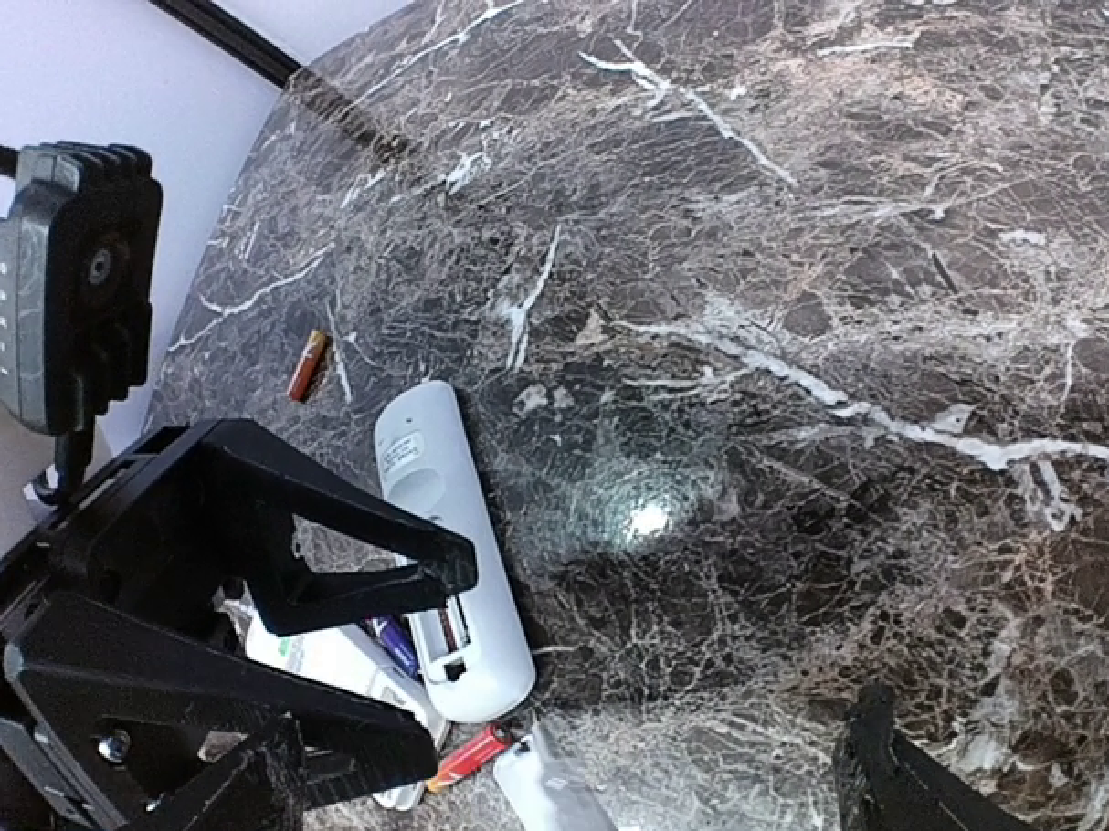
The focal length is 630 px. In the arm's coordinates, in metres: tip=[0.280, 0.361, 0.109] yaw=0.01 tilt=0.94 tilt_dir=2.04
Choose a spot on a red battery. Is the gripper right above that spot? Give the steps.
Red battery: at (494, 740)
Spot straight below the gripper: (741, 708)
Error right in the image ≈ -0.088 m
Error up in the image ≈ -0.012 m
Image right, in the arm's axes = (cos(yaw), sin(yaw)) = (cos(0.01), sin(0.01)) = (1.000, 0.010)
Image up, in the arm's axes = (-sin(yaw), cos(yaw)) = (-0.010, 1.000)
Move = error right * image right + error up * image up = -0.088 * (1.000, 0.010) + (-0.012) * (-0.010, 1.000) = (-0.088, -0.013) m
Target = tip + move = (0.280, 0.361) + (-0.088, -0.013) = (0.192, 0.348) m
Length of the move = sqrt((-0.088)^2 + (-0.013)^2) = 0.089 m
Lined up (within 0.02 m)? 0.089 >= 0.02, so no
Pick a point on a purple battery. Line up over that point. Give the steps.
Purple battery: at (395, 640)
Spot straight below the gripper: (741, 708)
Error right in the image ≈ -0.140 m
Error up in the image ≈ 0.024 m
Image right, in the arm's axes = (cos(yaw), sin(yaw)) = (cos(0.01), sin(0.01)) = (1.000, 0.010)
Image up, in the arm's axes = (-sin(yaw), cos(yaw)) = (-0.010, 1.000)
Move = error right * image right + error up * image up = -0.140 * (1.000, 0.010) + 0.024 * (-0.010, 1.000) = (-0.140, 0.023) m
Target = tip + move = (0.280, 0.361) + (-0.140, 0.023) = (0.140, 0.384) m
Length of the move = sqrt((-0.140)^2 + 0.023^2) = 0.142 m
Lined up before the move (within 0.02 m)? 0.142 >= 0.02, so no
